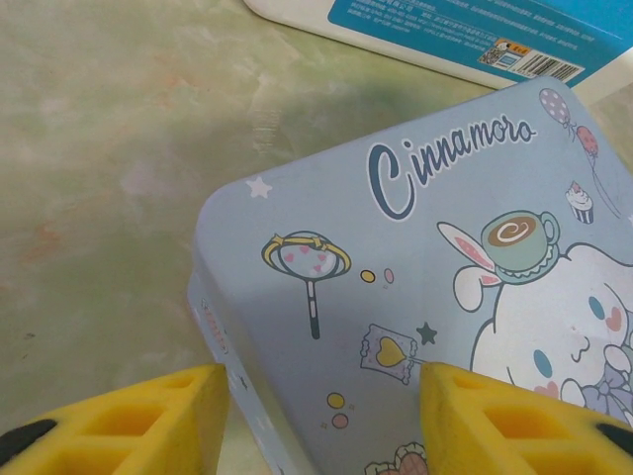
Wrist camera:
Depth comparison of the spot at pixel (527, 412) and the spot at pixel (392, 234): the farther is the spot at pixel (392, 234).
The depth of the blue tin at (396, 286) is 10.1 cm.
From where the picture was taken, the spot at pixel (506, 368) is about 10.6 cm away.
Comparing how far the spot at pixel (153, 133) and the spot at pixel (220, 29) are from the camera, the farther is the spot at pixel (220, 29).
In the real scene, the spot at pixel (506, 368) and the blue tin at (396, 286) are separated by 4.0 cm, point to point.
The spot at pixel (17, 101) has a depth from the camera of 15.4 cm.
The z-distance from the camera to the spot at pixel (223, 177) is 17.6 cm.
